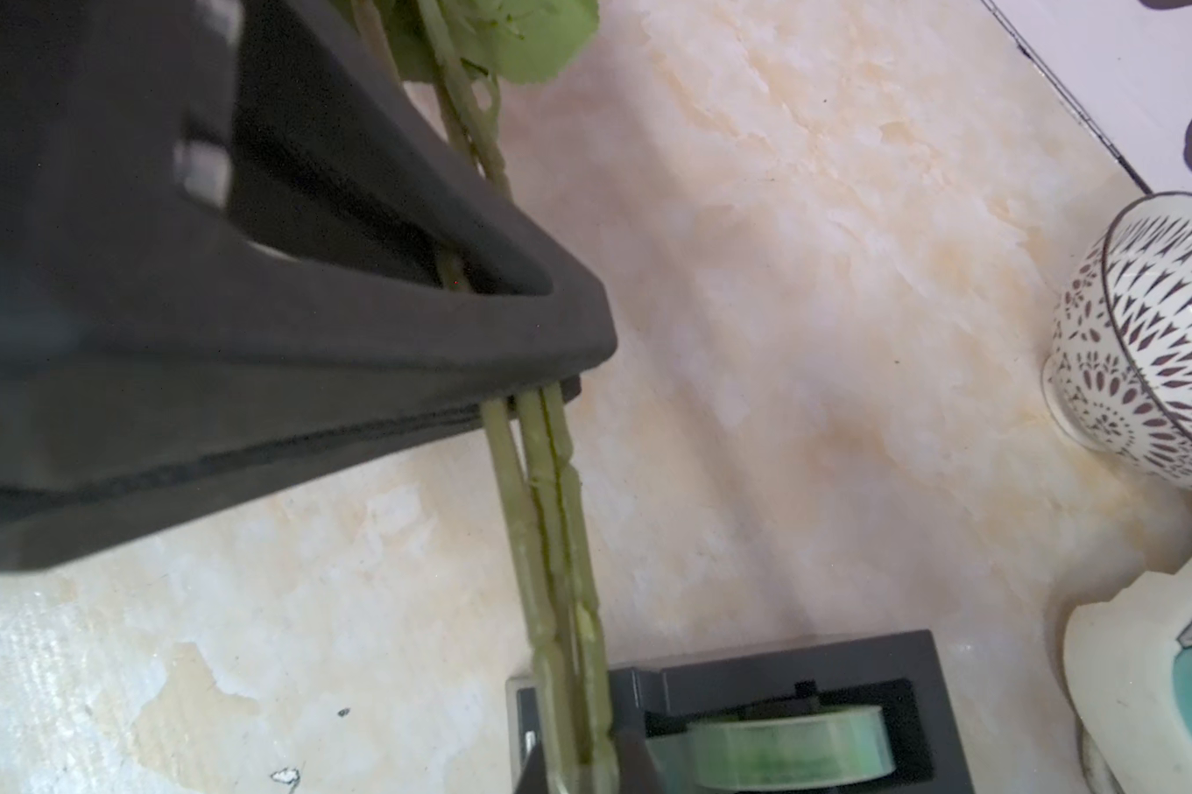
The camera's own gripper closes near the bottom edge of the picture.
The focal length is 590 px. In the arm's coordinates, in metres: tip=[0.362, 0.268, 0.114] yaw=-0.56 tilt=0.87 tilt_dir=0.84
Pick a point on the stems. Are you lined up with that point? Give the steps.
Stems: at (551, 569)
Spot straight below the gripper: (593, 773)
Offset right in the image ≈ -0.010 m
Offset up in the image ≈ 0.027 m
Image right, in the arm's axes = (cos(yaw), sin(yaw)) = (cos(-0.56), sin(-0.56)) = (0.847, -0.531)
Image up, in the arm's axes = (-sin(yaw), cos(yaw)) = (0.531, 0.847)
Move = offset right × image right + offset up × image up = -0.010 × (0.847, -0.531) + 0.027 × (0.531, 0.847) = (0.006, 0.028) m
Target = tip + move = (0.362, 0.268) + (0.006, 0.028) = (0.368, 0.296) m
Distance to move = √(0.006² + 0.028²) = 0.029 m
Lined up (within 0.02 m)? 0.029 ≥ 0.02, so no
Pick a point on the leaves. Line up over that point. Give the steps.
Leaves: at (525, 15)
Spot straight below the gripper: (593, 773)
Offset right in the image ≈ -0.019 m
Offset up in the image ≈ 0.141 m
Image right, in the arm's axes = (cos(yaw), sin(yaw)) = (cos(-0.56), sin(-0.56)) = (0.847, -0.531)
Image up, in the arm's axes = (-sin(yaw), cos(yaw)) = (0.531, 0.847)
Move = offset right × image right + offset up × image up = -0.019 × (0.847, -0.531) + 0.141 × (0.531, 0.847) = (0.059, 0.130) m
Target = tip + move = (0.362, 0.268) + (0.059, 0.130) = (0.421, 0.398) m
Distance to move = √(0.059² + 0.130²) = 0.143 m
Lined up before the move (within 0.02 m)? 0.143 ≥ 0.02, so no
